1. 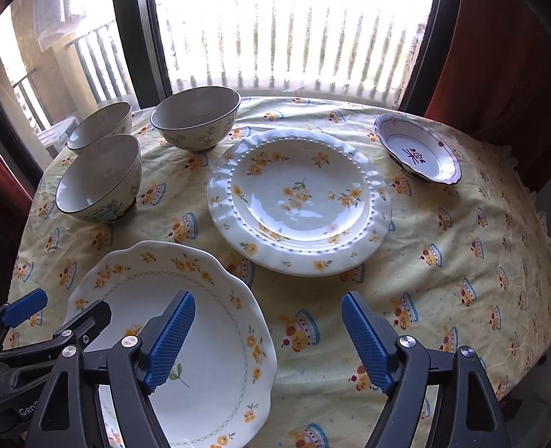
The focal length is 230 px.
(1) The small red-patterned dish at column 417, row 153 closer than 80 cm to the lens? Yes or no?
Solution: Yes.
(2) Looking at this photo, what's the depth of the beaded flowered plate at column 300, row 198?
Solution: Around 26.9 cm.
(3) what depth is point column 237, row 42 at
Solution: Around 46.1 cm.
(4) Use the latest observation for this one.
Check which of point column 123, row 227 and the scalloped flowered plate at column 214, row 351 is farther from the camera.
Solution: Point column 123, row 227.
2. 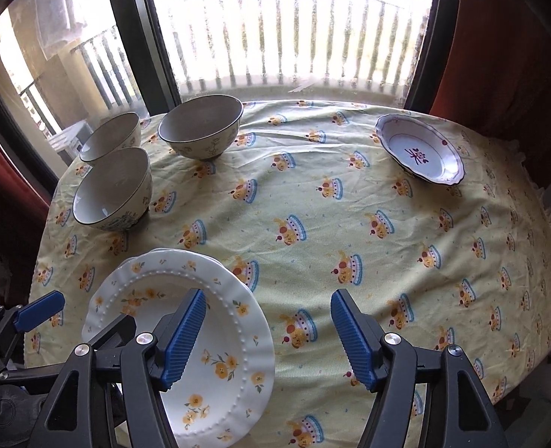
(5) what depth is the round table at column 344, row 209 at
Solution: Around 28.6 cm.
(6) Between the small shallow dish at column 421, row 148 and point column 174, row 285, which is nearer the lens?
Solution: Point column 174, row 285.
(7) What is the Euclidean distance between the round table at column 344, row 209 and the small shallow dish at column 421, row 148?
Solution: Around 23.0 cm.
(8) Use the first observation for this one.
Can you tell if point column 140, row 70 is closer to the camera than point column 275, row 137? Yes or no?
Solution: No.
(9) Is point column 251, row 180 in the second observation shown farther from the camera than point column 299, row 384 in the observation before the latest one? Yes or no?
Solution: Yes.
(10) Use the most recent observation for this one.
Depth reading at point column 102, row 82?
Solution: Around 150.5 cm.
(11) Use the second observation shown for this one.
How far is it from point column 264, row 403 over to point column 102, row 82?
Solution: Around 271.7 cm.
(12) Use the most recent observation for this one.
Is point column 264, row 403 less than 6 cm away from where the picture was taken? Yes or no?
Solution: No.
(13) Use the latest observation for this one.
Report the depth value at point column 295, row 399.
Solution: Around 17.5 cm.
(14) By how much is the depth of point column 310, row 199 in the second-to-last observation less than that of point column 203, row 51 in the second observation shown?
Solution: 20.3 cm.
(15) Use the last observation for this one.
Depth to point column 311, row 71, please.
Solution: Around 54.0 cm.
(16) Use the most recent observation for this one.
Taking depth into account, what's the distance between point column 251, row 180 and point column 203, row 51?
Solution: Around 47.2 cm.
